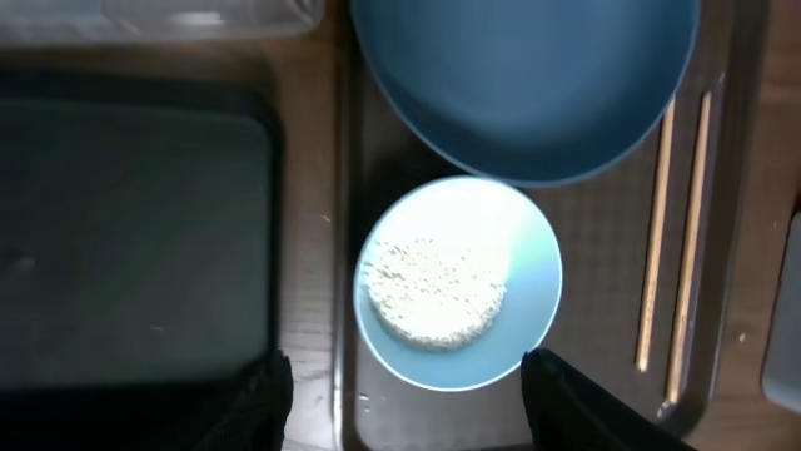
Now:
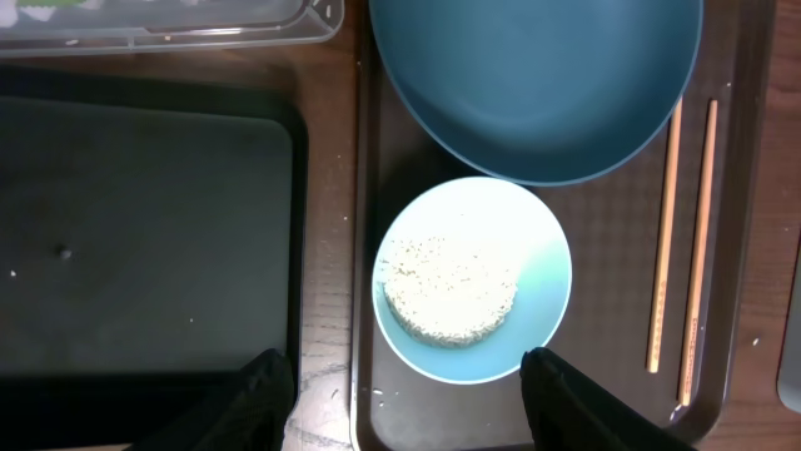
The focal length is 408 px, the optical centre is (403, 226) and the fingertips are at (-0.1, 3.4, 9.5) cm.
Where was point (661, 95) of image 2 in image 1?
[653, 94]
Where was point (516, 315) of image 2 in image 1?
[505, 317]
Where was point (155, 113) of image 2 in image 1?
[123, 110]
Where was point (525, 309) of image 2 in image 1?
[515, 310]
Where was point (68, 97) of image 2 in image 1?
[25, 92]
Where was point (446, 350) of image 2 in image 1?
[433, 354]
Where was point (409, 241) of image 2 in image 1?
[395, 243]
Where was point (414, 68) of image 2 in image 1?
[400, 62]
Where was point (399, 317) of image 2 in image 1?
[385, 322]
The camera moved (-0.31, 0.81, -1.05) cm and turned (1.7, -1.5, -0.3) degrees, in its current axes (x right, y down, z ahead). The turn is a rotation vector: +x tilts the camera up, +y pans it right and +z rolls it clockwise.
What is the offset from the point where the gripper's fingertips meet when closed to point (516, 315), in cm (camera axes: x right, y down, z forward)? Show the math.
Match in image 1: (505, 317)
Lens distortion: small
Without the rotation = (505, 317) rotated by (-1.7, 1.5, 0.3) degrees = (517, 331)
Disparity in y = 331 - 315 = 16 px
Pixels from centre = 331 - 226 = 105 px
Depth = (focal length · move down - pixels from centre · move ahead) / disparity = (408 · 0.81 - 105 · (-1.05)) / 16 = (330.48 - (-110.25)) / 16 = 440.73 / 16 = 27.5 cm
Right of the camera = (x - centre x) · depth / focal length = (516 - 403) · 27.5 / 408 = 7.6 cm
Down from the camera = (y - centre y) · depth / focal length = (315 - 226) · 27.5 / 408 = 6.0 cm
Offset = (right, down, depth) - fingertips = (7.6, 6.0, 27.5) - (-0.1, 3.4, 9.5) = (7.7, 2.6, 18.0) cm
If I closed now, would that point be between the fingertips? no
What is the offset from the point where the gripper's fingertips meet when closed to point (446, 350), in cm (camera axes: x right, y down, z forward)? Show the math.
Match in image 1: (433, 354)
Lens distortion: small
Without the rotation = (433, 354) rotated by (-1.7, 1.5, 0.3) degrees = (443, 368)
Disparity in y = 368 - 350 = 18 px
Pixels from centre = 368 - 226 = 142 px
Depth = (focal length · move down - pixels from centre · move ahead) / disparity = (408 · 0.81 - 142 · (-1.05)) / 18 = (330.48 - (-149.1)) / 18 = 479.58 / 18 = 26.6 cm
Right of the camera = (x - centre x) · depth / focal length = (446 - 403) · 26.6 / 408 = 2.8 cm
Down from the camera = (y - centre y) · depth / focal length = (350 - 226) · 26.6 / 408 = 8.1 cm
Offset = (right, down, depth) - fingertips = (2.8, 8.1, 26.6) - (-0.1, 3.4, 9.5) = (2.9, 4.7, 17.1) cm
If I closed now, would that point be between the fingertips? no
